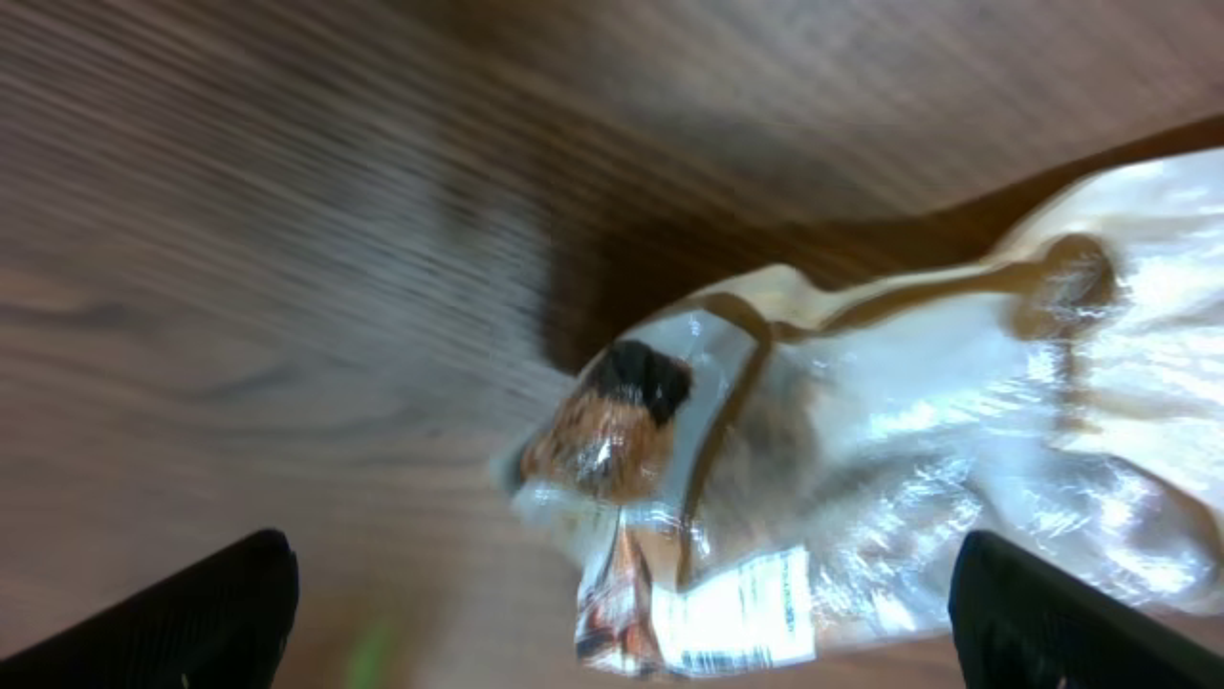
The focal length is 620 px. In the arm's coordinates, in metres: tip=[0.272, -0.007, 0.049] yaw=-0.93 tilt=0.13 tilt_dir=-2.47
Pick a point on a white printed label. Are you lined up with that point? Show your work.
White printed label: at (733, 624)
Where the gripper would land: (607, 438)
Error right in the picture ≈ 0.028 m
Error up in the picture ≈ -0.046 m
Picture right, in the arm's axes = (cos(yaw), sin(yaw)) = (cos(-0.93), sin(-0.93)) = (0.598, -0.802)
Picture up, in the arm's axes = (-sin(yaw), cos(yaw)) = (0.802, 0.598)
Move = error right × picture right + error up × picture up = 0.028 × (0.598, -0.802) + (-0.046) × (0.802, 0.598) = (-0.020, -0.050) m
Goal = tip + move = (0.272, -0.007) + (-0.020, -0.050) = (0.252, -0.057) m
Distance to move = √((-0.020)² + (-0.050)²) = 0.054 m
Lined up (within 0.02 m)? 0.054 ≥ 0.02, so no
